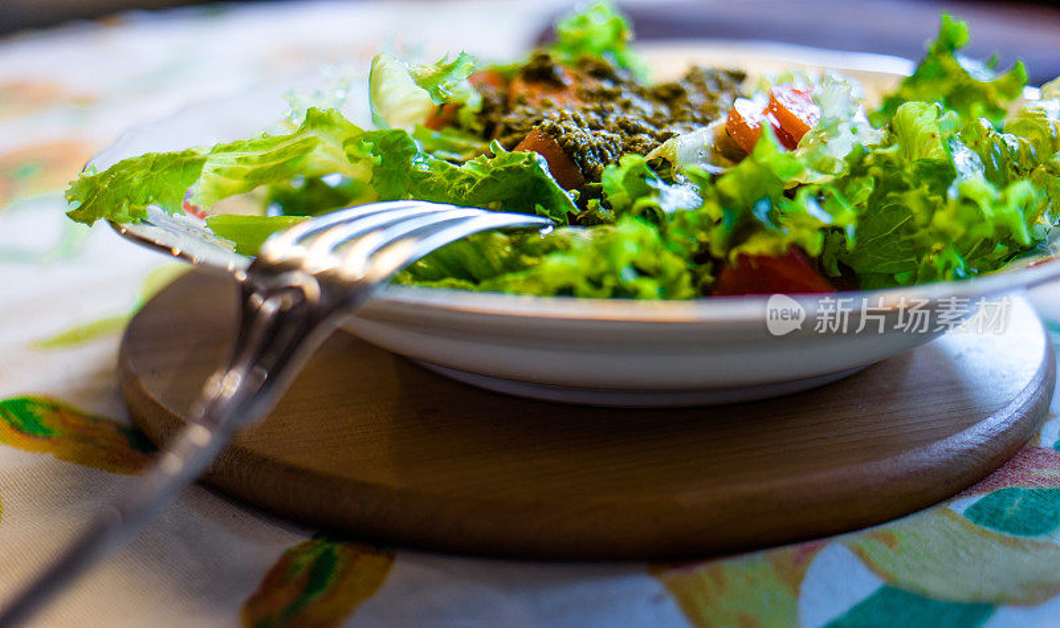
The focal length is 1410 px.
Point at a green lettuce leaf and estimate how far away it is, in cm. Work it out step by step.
Pixel: (244, 170)
Endpoints: (66, 196), (414, 143)
Apparent size = √((414 − 66)² + (196 − 143)²) = 352 px
Physical size ≈ 10.8 cm
Distance = focal length × physical size ÷ apparent size = 1410 × 10.8 ÷ 352 = 43.3 cm
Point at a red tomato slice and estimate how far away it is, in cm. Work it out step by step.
Pixel: (771, 276)
Endpoints: (714, 281), (827, 280)
Apparent size = √((827 − 714)² + (281 − 280)²) = 113 px
Physical size ≈ 3.0 cm
Distance = focal length × physical size ÷ apparent size = 1410 × 3.0 ÷ 113 = 37.4 cm
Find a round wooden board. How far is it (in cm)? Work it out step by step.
Pixel: (591, 459)
Endpoints: (141, 425), (1008, 452)
Apparent size = √((1008 − 141)² + (452 − 425)²) = 867 px
Physical size ≈ 23.2 cm
Distance = focal length × physical size ÷ apparent size = 1410 × 23.2 ÷ 867 = 37.7 cm
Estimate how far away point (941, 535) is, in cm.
36.3
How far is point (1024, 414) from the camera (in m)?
0.40
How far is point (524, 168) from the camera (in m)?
0.41
